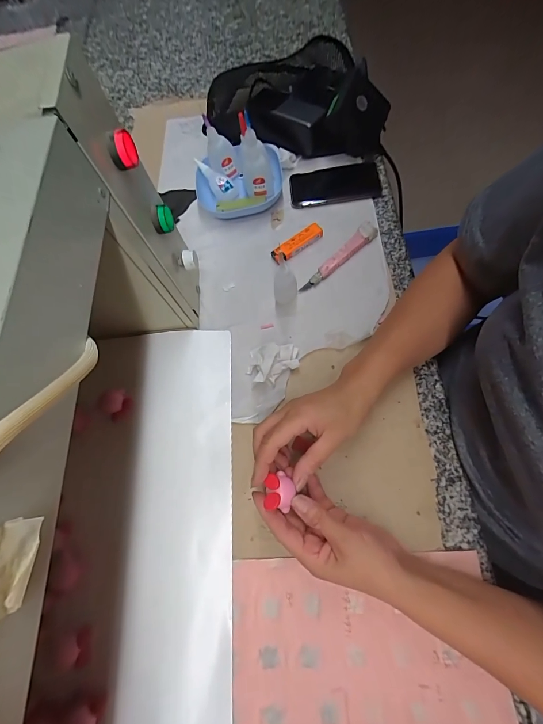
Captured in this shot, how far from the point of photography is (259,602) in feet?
1.112

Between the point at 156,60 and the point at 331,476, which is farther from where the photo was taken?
the point at 156,60

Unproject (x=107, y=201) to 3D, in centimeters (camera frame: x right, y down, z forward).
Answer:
(-13.1, -12.8, 26.1)

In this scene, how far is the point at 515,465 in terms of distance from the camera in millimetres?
265

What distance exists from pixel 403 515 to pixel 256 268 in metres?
0.369

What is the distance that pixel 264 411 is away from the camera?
1.299ft

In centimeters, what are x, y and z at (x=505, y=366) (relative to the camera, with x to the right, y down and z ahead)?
(19.6, 0.4, 27.3)

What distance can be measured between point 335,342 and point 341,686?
0.349 metres

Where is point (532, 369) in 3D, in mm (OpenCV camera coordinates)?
(195, 5, 244)

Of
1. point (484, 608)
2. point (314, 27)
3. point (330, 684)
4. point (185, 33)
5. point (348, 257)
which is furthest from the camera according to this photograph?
point (185, 33)

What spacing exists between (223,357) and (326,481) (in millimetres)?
201

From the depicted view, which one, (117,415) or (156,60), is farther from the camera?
(156,60)

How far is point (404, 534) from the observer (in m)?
0.343

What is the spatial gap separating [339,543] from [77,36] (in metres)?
1.314

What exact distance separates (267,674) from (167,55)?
3.634ft

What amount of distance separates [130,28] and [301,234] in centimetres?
82.1

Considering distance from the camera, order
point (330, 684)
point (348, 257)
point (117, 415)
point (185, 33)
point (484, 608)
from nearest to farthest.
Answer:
1. point (484, 608)
2. point (330, 684)
3. point (117, 415)
4. point (348, 257)
5. point (185, 33)

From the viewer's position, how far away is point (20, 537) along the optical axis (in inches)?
6.08

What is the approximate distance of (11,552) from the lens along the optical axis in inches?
5.90

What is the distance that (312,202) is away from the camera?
506 millimetres

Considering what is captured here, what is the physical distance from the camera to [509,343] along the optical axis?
10.57 inches

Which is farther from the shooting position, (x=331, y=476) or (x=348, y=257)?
(x=348, y=257)

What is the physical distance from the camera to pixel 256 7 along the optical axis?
2.393 ft
